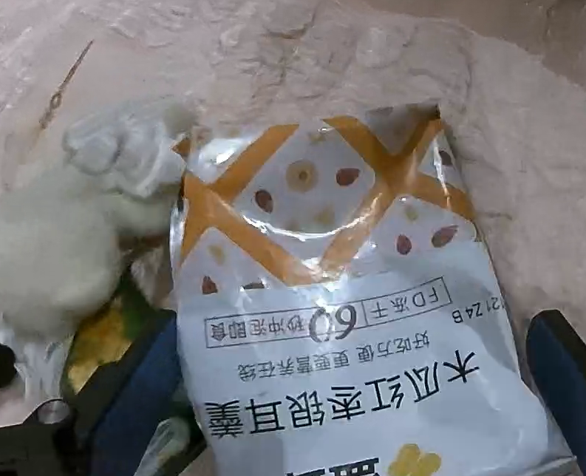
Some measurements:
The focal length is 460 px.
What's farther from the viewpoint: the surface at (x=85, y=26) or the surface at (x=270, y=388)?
the surface at (x=85, y=26)
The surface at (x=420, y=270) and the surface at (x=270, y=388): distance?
4.7 centimeters
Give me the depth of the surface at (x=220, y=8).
21.3 centimeters
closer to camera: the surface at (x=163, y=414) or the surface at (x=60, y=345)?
the surface at (x=163, y=414)
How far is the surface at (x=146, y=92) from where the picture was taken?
21.5 centimeters
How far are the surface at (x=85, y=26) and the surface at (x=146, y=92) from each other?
11.4 centimeters
